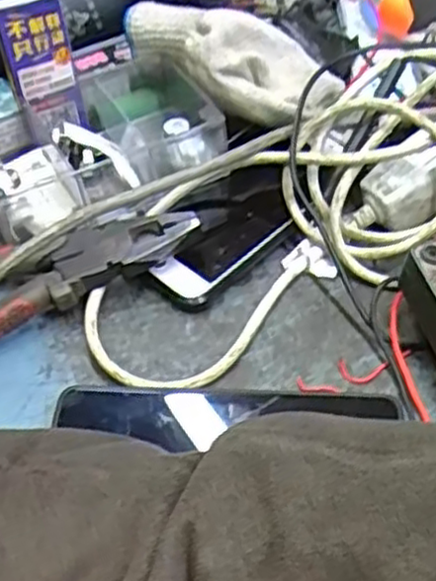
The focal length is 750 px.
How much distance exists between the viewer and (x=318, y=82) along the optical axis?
466 millimetres

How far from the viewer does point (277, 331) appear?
39.9cm

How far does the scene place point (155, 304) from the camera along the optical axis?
412 millimetres

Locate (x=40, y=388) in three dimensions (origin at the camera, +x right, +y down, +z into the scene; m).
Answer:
(-0.087, 0.049, 0.376)

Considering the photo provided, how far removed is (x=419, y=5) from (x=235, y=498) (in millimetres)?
422

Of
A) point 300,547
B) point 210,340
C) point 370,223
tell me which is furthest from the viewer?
point 370,223

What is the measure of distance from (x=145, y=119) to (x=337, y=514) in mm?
354

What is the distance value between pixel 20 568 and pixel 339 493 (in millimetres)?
96

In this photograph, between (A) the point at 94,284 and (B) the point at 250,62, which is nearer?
(A) the point at 94,284

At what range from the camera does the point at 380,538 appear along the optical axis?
18.4 cm

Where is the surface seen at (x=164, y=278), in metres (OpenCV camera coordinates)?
(-0.028, -0.006, 0.419)

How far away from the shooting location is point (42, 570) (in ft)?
0.704

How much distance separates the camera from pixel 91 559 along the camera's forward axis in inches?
8.53

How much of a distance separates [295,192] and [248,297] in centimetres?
6.7

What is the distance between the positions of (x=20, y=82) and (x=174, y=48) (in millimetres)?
90

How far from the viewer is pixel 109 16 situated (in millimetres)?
519

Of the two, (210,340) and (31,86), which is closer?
(210,340)

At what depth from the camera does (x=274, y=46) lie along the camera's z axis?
0.458m

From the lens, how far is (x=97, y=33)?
1.700 feet

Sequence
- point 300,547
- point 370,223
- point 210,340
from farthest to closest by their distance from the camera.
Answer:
point 370,223
point 210,340
point 300,547

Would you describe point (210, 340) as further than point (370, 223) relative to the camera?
No

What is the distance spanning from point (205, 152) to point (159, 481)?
10.29 inches

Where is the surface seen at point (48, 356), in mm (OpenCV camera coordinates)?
(-85, 34, 389)
